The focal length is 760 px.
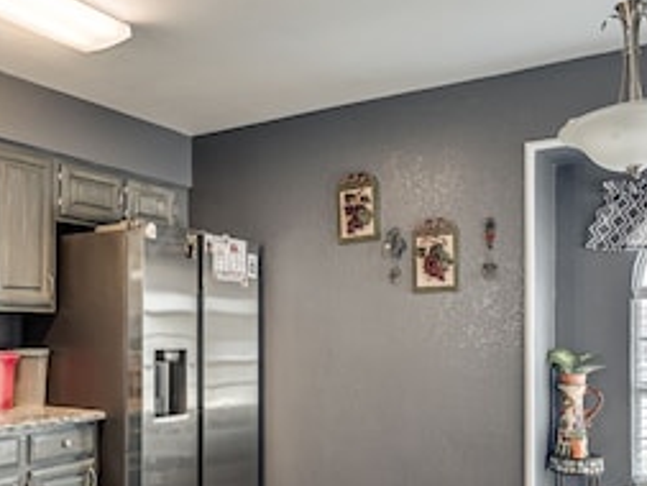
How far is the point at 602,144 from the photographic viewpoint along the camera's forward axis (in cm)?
247

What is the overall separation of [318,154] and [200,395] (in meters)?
1.47

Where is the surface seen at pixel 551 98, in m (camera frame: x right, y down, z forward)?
(1.00, -0.63, 3.69)

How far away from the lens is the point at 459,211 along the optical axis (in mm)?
3855

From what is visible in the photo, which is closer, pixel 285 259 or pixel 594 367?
pixel 594 367

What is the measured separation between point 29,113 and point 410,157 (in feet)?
6.23

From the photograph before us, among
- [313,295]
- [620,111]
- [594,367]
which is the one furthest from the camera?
[313,295]

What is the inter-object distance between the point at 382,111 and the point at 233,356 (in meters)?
1.51

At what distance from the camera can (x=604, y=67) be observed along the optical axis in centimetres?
359

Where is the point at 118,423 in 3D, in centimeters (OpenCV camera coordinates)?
(-98, 86, 344)

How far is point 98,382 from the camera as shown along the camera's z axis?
354 centimetres

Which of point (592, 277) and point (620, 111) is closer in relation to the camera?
point (620, 111)

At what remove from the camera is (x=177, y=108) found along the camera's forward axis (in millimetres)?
4170

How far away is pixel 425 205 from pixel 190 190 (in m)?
1.55

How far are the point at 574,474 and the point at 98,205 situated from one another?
2723 millimetres

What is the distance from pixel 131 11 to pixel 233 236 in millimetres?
1756

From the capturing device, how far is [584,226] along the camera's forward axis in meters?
3.89

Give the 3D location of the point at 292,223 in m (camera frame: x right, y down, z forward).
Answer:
(-0.19, -0.09, 4.33)

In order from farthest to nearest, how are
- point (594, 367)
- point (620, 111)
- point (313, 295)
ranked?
point (313, 295), point (594, 367), point (620, 111)

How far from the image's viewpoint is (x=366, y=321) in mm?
4035

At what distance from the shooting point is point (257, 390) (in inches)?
168

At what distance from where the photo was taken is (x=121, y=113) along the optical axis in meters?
4.19
